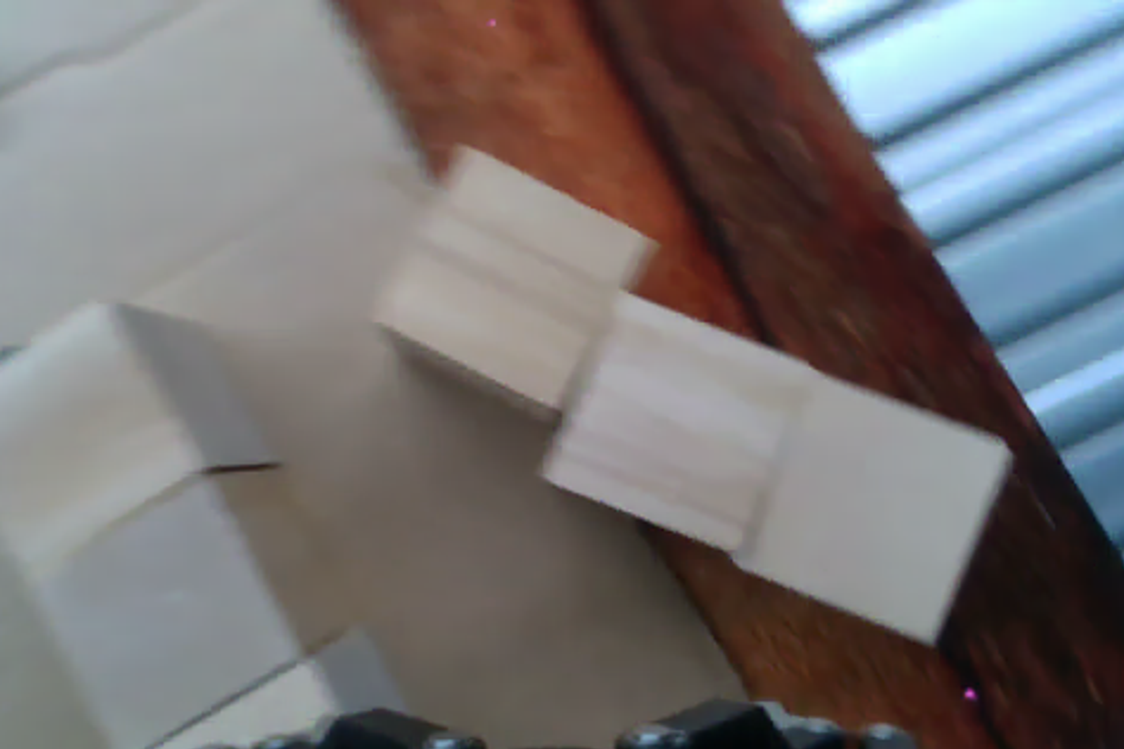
Question: Am I right that the small block at (691, 394) is wider than 3.9 cm? Write 1 for yes and 0 for no.
Answer: 1

